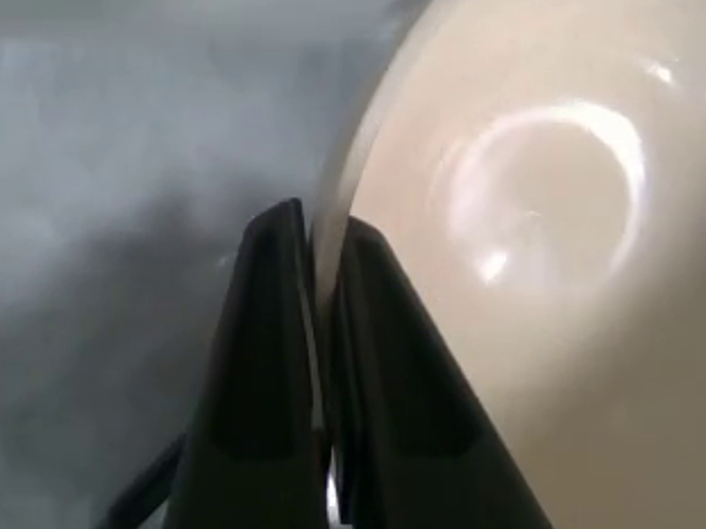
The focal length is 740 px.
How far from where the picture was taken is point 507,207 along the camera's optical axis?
162mm

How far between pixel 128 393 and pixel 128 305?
0.081 metres

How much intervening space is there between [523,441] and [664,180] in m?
0.064

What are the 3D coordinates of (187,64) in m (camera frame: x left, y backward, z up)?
(0.141, -0.613, 0.169)

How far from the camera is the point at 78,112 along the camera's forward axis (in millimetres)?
590

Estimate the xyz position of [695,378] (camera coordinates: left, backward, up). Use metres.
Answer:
(-0.073, -0.169, -0.025)

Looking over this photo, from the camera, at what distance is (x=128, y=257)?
24.46 inches

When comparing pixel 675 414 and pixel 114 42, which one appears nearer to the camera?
pixel 675 414

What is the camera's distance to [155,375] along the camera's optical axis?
64.4cm

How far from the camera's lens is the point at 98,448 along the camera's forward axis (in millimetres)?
641

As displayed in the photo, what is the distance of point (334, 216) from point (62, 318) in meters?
0.570

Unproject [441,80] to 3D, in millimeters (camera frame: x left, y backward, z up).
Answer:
(-15, -137, 33)

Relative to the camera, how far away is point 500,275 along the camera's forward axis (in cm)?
16.4

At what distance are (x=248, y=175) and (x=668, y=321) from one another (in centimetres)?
50.5

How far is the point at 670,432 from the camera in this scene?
166mm

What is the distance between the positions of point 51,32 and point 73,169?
117mm

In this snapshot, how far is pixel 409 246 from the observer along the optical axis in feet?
0.498

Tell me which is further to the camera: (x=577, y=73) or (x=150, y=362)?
(x=150, y=362)

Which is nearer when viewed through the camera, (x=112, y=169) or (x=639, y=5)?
(x=639, y=5)

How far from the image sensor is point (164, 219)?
62.6cm
